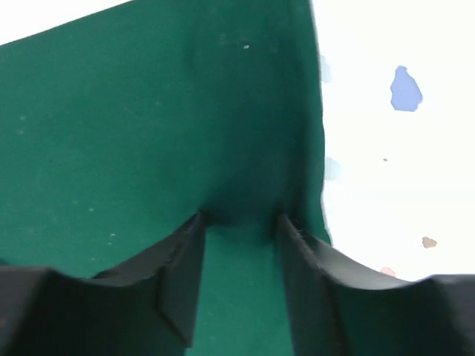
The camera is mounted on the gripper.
Prompt: How far must I translate sideways so my jaws align with the cloth at (x=111, y=133), in centimeters? A rough figure will do.
Response: left: 5 centimetres

Prompt: How far does the hand have to reach forward to get level with the cloth at (x=111, y=133), in centimeters? A rough figure will do.
Response: approx. 1 centimetre

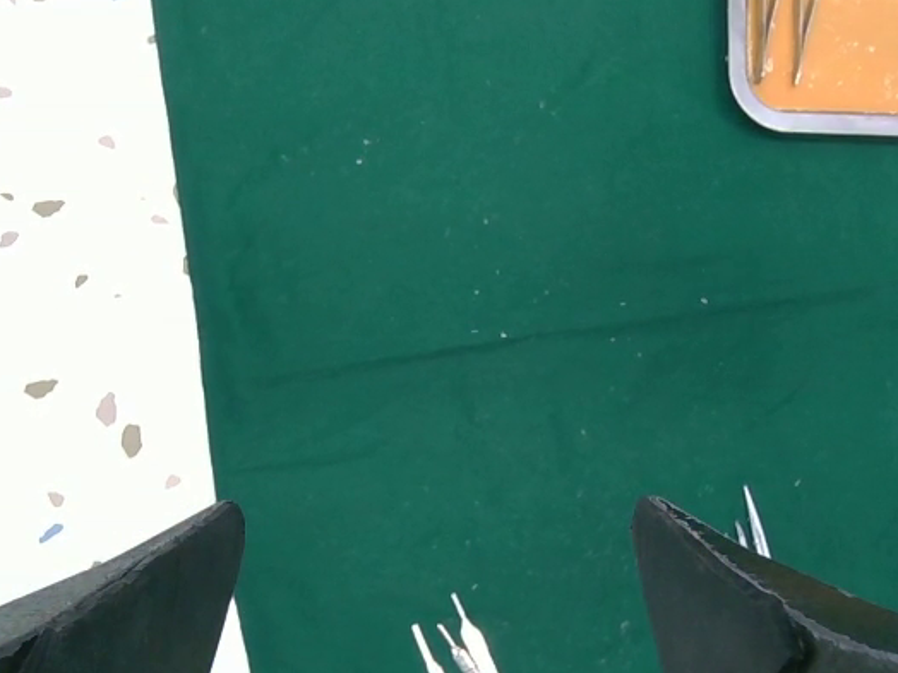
Prompt: How far must I translate sideways so my jaws align with the tray at (x=876, y=125), in centimeters? A rough figure will do.
Response: right: 27 centimetres

Prompt: How far does the hand have to reach forward to get level with the tray at (x=876, y=125), in centimeters? A rough figure will do.
Response: approx. 34 centimetres

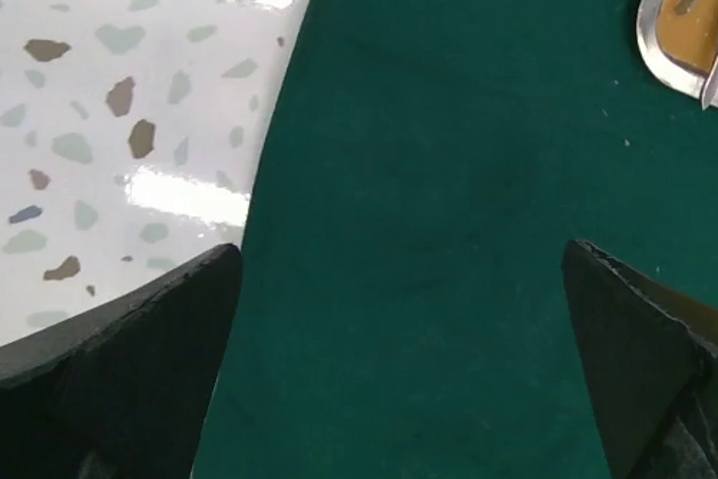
Prompt: How far must I translate sideways so my jaws align with the tray at (x=664, y=56), in centimeters? A rough figure will do.
Response: right: 14 centimetres

Prompt: How far does the hand have to reach forward to get level with the tray at (x=664, y=56), in centimeters? A rough figure will do.
Response: approx. 17 centimetres

